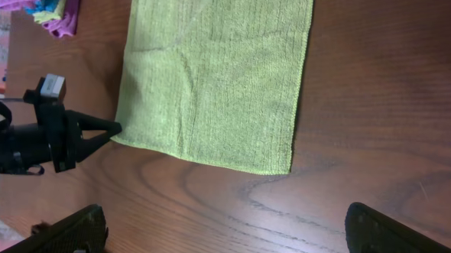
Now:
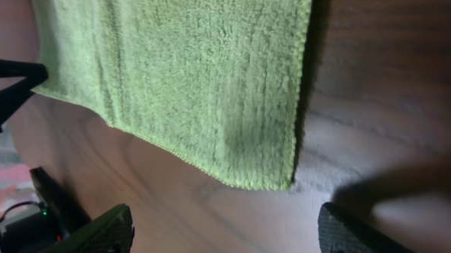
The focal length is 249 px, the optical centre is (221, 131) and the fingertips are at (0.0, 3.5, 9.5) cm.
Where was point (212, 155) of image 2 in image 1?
[252, 163]
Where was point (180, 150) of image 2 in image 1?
[231, 165]
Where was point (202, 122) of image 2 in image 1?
[246, 149]
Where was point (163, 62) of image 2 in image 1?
[226, 122]
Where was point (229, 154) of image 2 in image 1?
[264, 158]
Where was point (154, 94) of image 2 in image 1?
[216, 138]
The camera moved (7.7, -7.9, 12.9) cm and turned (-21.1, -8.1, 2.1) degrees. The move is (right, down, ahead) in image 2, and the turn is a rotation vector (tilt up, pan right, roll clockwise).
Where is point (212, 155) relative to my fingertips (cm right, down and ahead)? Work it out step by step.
In image 1: (252, 163)
Lens distortion: small
With the camera's turn undone = (252, 163) rotated by (21.1, 8.1, -2.1) degrees = (290, 67)
Shift in y = 67 − 155 = -88 px
Pixels from centre = 67 − 131 = -64 px
Depth = (focal length × move down − pixels from centre × move ahead) / shift = (249 × (-7.9) − (-64) × 12.9) / (-88) = (-1967.1 − (-825.6)) / (-88) = -1141.5 / (-88) = 13.0 cm
Right of the camera = (x − centre x) × depth / focal length = (212 − 221) × 13.0 / 249 = -0.5 cm
Down from the camera = (y − centre y) × depth / focal length = (155 − 131) × 13.0 / 249 = 1.3 cm
Offset = (right, down, depth) − fingertips = (-0.5, 1.3, 13.0) − (0.0, 3.5, 9.5) = (-0.5, -2.2, 3.5) cm
Between the fingers? no
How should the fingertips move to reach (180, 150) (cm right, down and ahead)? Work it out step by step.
In image 1: (231, 165)
Lens distortion: small
With the camera's turn undone = (231, 165) rotated by (21.1, 8.1, -2.1) degrees = (267, 71)
Shift in x = 267 − 180 = 87 px
Pixels from centre = 267 − 221 = 46 px
Depth = (focal length × move right − pixels from centre × move ahead) / shift = (249 × 7.7 − 46 × 12.9) / 87 = (1917.3 − 593.4) / 87 = 1323.9 / 87 = 15.2 cm
Right of the camera = (x − centre x) × depth / focal length = (180 − 221) × 15.2 / 249 = -2.5 cm
Down from the camera = (y − centre y) × depth / focal length = (150 − 131) × 15.2 / 249 = 1.2 cm
Offset = (right, down, depth) − fingertips = (-2.5, 1.2, 15.2) − (0.0, 3.5, 9.5) = (-2.5, -2.3, 5.7) cm
Between the fingers? no
